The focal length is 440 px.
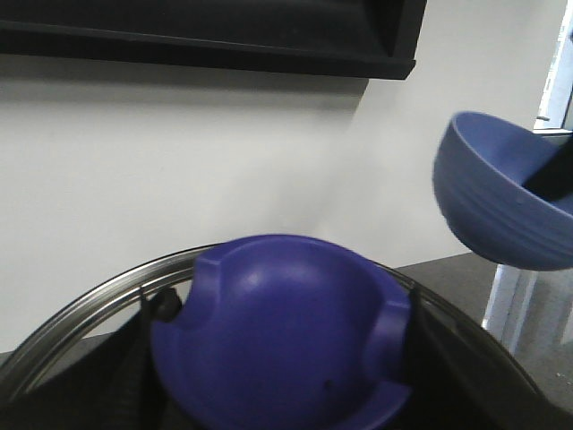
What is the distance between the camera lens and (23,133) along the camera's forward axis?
1.325 ft

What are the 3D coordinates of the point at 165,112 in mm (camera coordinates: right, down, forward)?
(-126, -87, 457)

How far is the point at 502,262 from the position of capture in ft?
0.912

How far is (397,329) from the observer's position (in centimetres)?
10.0

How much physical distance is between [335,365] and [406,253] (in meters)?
0.634

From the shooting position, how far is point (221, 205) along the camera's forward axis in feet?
1.719

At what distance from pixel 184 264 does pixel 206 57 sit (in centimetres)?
25.0

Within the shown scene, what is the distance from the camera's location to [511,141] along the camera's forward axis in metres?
0.352

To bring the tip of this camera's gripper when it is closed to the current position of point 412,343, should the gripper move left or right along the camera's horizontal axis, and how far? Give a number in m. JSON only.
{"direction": "right", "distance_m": 0.028}

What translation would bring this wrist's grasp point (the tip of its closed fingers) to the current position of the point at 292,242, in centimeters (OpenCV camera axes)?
(0.2, -2.1, 0.5)

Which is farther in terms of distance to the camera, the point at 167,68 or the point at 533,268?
the point at 167,68

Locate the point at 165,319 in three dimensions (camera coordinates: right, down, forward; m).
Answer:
(-0.028, 0.028, 0.103)

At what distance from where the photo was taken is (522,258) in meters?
0.263

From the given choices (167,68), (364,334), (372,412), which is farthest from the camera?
(167,68)

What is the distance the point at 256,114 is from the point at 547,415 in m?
0.465

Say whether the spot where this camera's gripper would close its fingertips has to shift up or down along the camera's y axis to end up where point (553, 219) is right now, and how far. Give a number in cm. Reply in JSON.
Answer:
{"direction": "up", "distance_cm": 2.1}

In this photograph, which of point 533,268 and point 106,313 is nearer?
point 106,313

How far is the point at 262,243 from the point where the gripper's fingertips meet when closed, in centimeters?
2.2

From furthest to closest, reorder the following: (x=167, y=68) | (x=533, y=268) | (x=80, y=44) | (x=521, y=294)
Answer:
(x=521, y=294) → (x=167, y=68) → (x=80, y=44) → (x=533, y=268)

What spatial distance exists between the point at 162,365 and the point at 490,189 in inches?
8.97

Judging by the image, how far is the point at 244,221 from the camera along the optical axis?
0.547 metres

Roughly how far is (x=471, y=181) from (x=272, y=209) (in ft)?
1.044

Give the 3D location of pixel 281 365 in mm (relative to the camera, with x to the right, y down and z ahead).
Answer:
(-1, 38, 100)

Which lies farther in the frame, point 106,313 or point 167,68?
point 167,68

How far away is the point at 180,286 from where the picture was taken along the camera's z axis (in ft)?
0.624

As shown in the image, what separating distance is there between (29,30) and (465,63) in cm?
54.0

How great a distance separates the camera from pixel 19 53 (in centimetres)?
33.0
